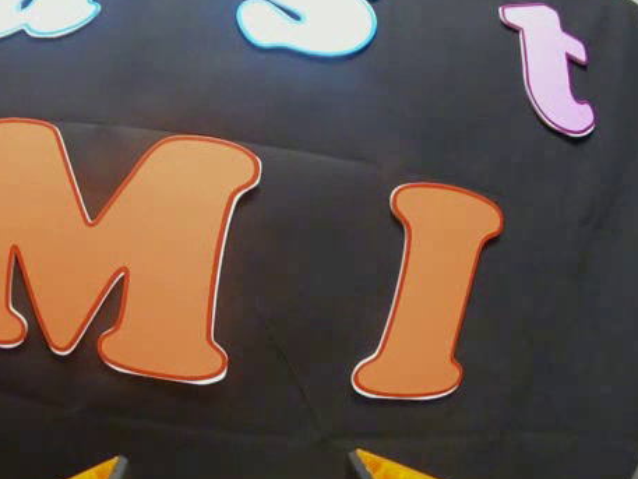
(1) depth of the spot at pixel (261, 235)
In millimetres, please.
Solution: 484mm
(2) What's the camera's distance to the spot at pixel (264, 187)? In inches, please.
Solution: 19.1in
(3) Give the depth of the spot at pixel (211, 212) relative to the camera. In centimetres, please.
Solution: 46.7cm
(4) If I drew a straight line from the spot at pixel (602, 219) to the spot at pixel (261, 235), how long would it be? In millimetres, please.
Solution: 541mm
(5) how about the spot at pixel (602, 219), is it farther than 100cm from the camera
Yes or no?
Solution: no
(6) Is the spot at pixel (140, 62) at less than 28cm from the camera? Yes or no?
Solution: no
